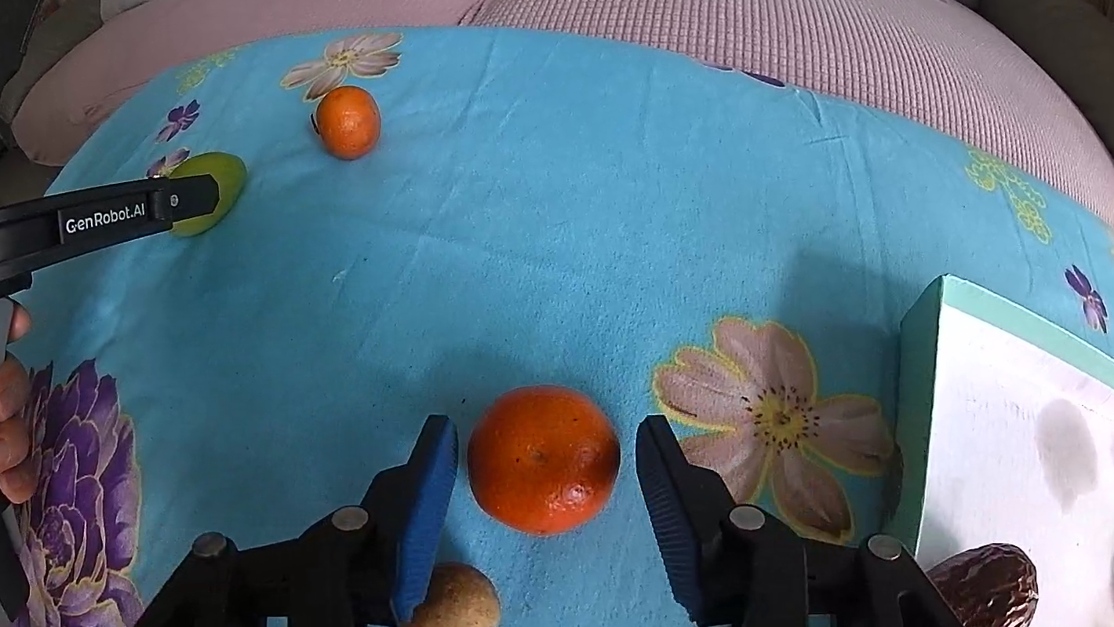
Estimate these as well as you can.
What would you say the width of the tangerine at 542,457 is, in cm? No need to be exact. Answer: I'd put it at 4 centimeters.
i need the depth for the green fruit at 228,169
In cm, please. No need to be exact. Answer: It's about 20 centimeters away.
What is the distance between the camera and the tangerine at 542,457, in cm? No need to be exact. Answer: 11 centimeters from the camera.
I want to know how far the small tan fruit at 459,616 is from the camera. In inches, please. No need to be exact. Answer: Close to 4 inches.
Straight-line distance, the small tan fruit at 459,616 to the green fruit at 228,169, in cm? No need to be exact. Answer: 23 centimeters or so.
